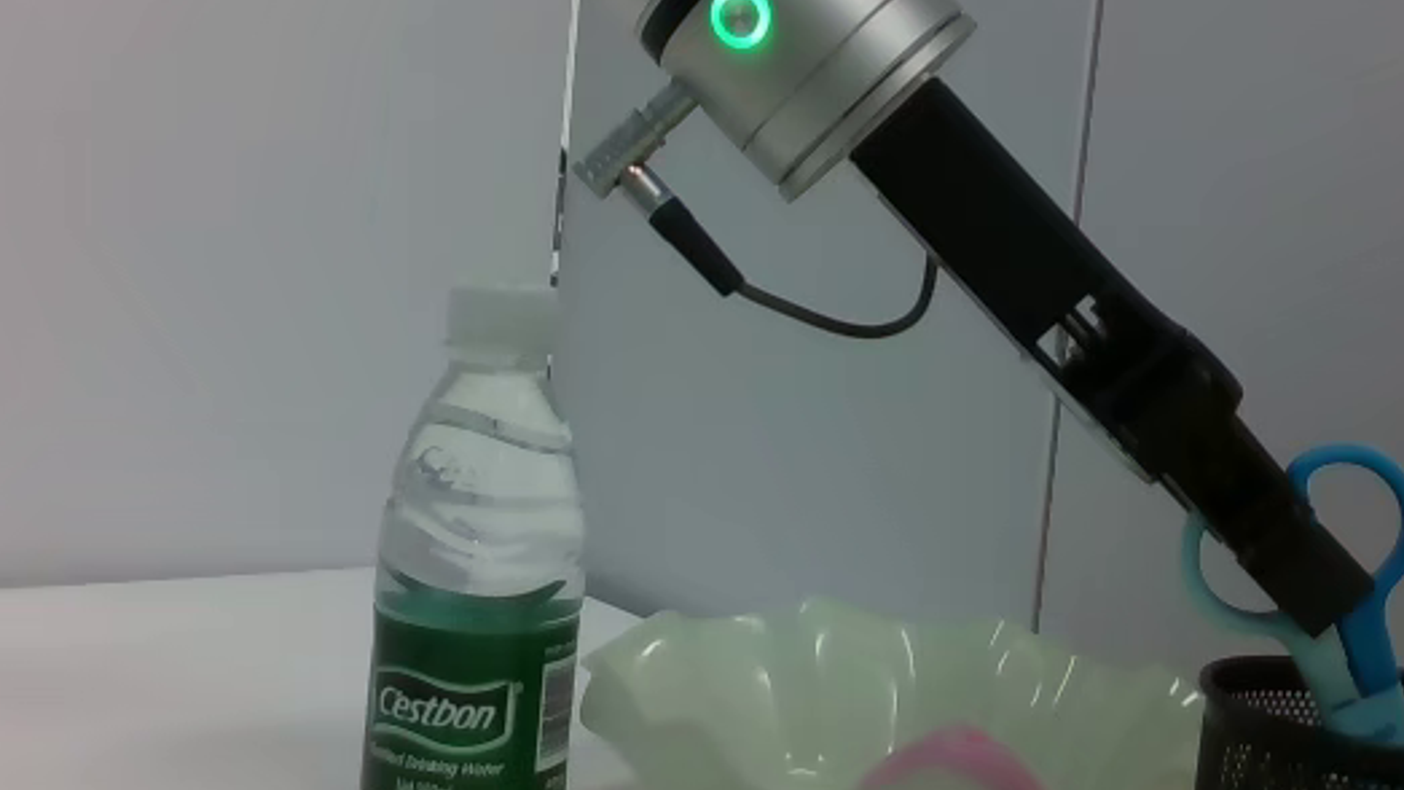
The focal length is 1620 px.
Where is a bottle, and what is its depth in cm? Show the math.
Pixel: (479, 581)
Edge pixels: (375, 591), (581, 608)
Size in pixels = sqrt((581 - 375)^2 + (608 - 591)^2) = 207 px
True size: about 5.8 cm
Distance = focal length * true size / size in pixels = 1620 * 5.8 / 207 = 45.4 cm
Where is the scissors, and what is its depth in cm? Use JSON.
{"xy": [1351, 670], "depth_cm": 35.7}
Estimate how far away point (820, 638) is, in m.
0.617
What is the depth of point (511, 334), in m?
0.461
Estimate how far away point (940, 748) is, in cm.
48.6
